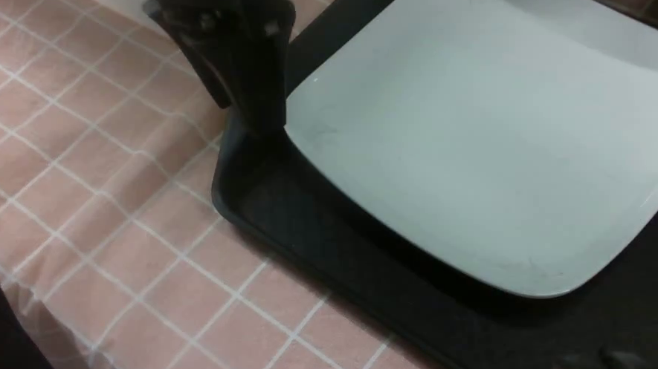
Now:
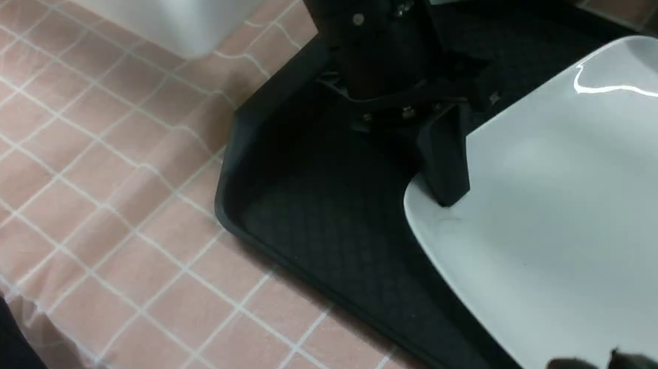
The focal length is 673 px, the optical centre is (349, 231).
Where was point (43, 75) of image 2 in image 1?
[38, 61]
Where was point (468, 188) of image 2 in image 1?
hidden
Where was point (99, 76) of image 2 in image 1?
[95, 61]
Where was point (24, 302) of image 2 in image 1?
[21, 290]
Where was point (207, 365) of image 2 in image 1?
[204, 353]
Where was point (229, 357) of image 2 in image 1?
[226, 344]
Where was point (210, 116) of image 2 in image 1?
[206, 103]
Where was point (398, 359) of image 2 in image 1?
[396, 347]
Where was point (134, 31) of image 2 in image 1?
[130, 16]
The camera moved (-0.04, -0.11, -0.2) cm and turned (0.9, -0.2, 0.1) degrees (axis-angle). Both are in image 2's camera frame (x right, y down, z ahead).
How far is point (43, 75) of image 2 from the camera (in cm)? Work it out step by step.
In image 1: (38, 61)
Lens distortion: small
Without the rotation = (38, 61) rotated by (-0.9, 0.2, -0.1) degrees = (42, 73)
Disparity in y = 73 − 75 = -2 px, too small to triangulate
Depth ≈ 54.8 cm
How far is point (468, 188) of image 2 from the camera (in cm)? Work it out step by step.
In image 1: hidden, so can't triangulate
Depth ≈ 45.1 cm
